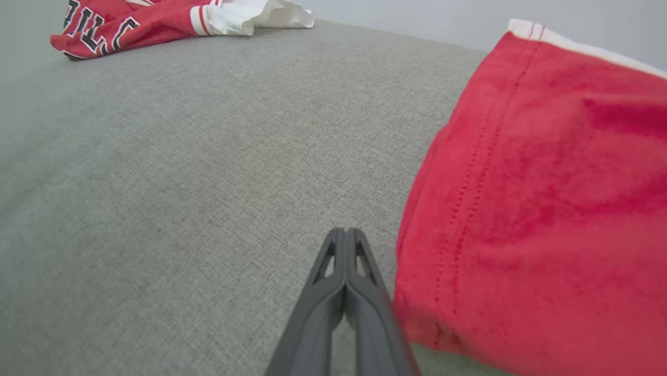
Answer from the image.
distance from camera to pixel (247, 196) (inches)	6.1
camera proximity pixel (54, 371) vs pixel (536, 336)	pixel (536, 336)
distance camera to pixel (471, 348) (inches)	3.2
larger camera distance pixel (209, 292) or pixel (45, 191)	pixel (45, 191)
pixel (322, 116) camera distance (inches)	7.7
